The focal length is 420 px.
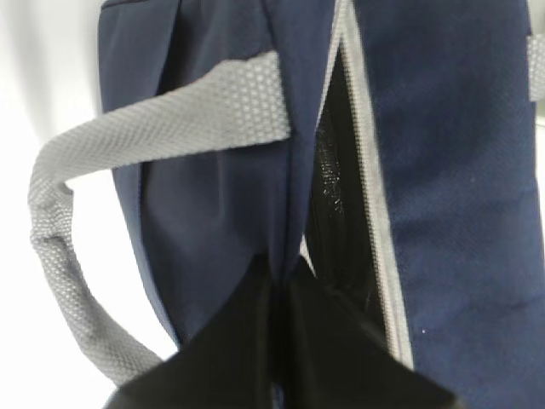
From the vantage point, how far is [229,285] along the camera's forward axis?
12.8 cm

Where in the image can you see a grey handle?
(106, 143)

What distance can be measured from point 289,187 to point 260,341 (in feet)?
0.125

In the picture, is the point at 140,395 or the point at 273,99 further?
the point at 273,99

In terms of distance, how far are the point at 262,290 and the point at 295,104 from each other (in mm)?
43

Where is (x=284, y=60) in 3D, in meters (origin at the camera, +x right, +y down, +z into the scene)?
(0.003, -0.028, 0.091)

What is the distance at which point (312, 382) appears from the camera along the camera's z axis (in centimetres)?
6.1

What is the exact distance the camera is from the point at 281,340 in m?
0.105

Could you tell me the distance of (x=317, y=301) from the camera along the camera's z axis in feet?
0.298

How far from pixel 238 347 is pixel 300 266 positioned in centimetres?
4.0

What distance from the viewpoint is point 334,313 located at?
0.284ft

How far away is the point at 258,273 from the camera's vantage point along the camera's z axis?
0.103 meters

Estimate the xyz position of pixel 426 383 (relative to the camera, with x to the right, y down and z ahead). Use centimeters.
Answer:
(2.3, 2.8, 6.2)

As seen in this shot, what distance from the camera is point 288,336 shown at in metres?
0.095

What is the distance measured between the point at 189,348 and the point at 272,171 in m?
0.045

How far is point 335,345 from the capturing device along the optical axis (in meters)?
0.073

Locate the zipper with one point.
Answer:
(368, 214)
